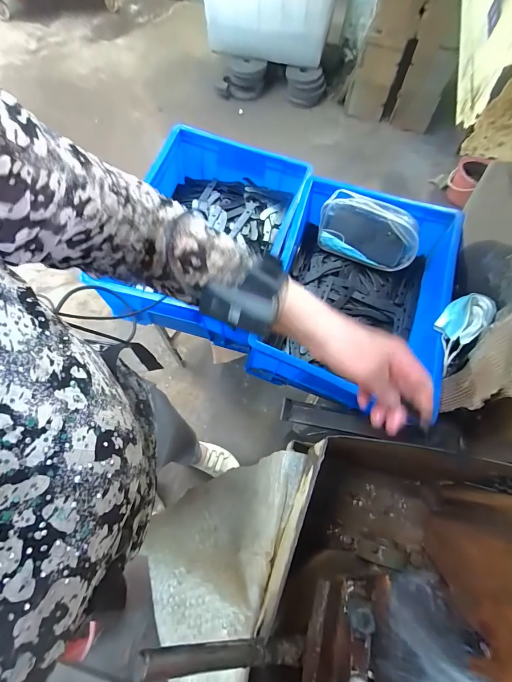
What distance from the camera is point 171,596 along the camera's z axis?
44.6 cm

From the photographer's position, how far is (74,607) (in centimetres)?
16.4

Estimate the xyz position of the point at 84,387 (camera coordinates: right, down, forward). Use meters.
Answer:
(-0.099, 0.028, 0.184)

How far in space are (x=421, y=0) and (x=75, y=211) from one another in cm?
205.7

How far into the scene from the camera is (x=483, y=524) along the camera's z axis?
0.39m

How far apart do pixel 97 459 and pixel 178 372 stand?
1159mm

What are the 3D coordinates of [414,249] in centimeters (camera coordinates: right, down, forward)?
(31.5, -18.0, 64.3)

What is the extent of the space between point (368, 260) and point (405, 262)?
73 mm

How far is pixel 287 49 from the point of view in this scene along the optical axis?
5.862 ft

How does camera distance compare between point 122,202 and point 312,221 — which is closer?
point 122,202

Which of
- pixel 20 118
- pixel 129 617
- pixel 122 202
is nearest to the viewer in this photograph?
pixel 20 118

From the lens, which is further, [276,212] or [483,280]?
[276,212]

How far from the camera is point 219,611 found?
1.339 ft

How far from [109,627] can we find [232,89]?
269.9 centimetres

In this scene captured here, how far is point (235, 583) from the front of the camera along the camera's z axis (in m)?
0.43

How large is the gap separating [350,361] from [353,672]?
0.31 m

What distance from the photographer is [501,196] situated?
49.4 centimetres

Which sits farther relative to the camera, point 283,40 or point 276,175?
point 283,40

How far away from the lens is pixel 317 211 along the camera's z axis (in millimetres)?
742

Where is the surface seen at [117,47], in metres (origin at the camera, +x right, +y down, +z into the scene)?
(-0.904, -1.907, 2.124)

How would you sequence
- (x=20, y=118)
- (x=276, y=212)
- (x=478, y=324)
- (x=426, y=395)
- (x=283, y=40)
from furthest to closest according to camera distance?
(x=283, y=40) > (x=276, y=212) > (x=478, y=324) > (x=426, y=395) > (x=20, y=118)

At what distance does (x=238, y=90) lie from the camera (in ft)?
6.61

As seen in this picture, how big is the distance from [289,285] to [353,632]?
0.36 m
